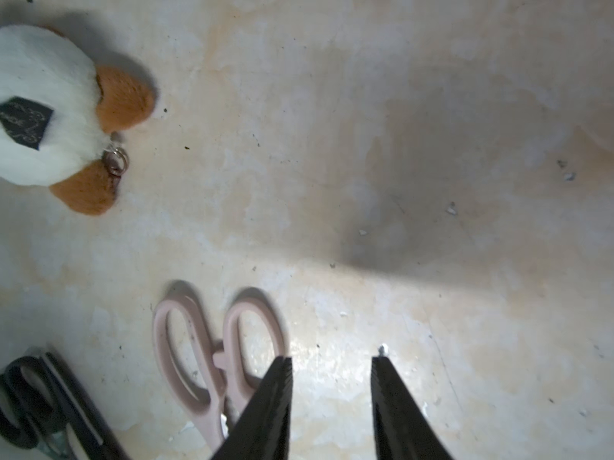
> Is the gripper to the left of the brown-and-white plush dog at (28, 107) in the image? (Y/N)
N
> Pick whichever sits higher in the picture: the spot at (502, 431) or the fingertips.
The fingertips are higher in the picture.
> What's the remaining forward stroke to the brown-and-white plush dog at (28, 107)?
6cm more.
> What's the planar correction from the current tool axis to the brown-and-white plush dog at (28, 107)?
Move the gripper 13cm left and 8cm up.
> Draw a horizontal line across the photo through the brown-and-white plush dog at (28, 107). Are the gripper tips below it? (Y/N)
Y.
